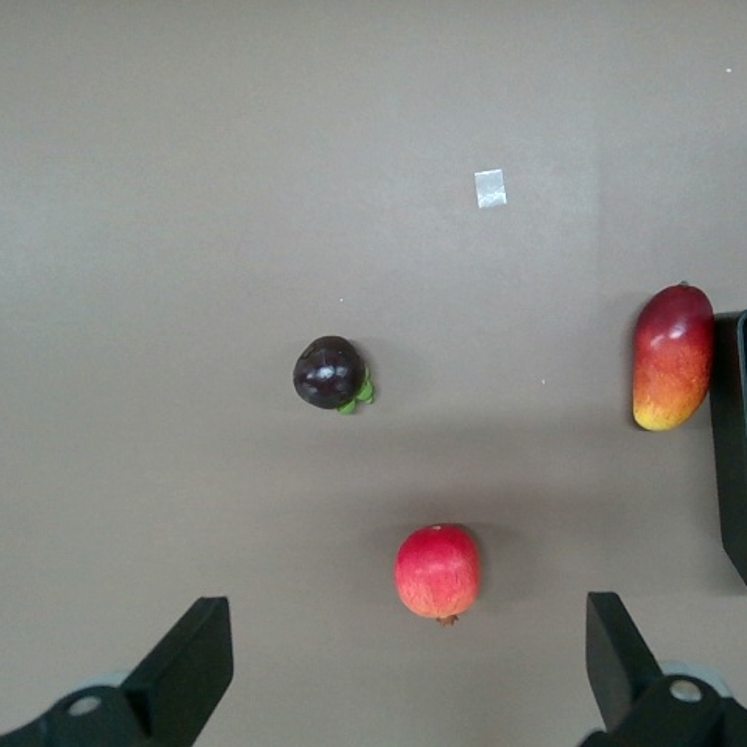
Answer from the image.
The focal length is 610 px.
**Question:** Can I get the width of the pomegranate?
(A) 0.070 m (B) 0.023 m (C) 0.013 m (D) 0.040 m
**Answer:** (A)

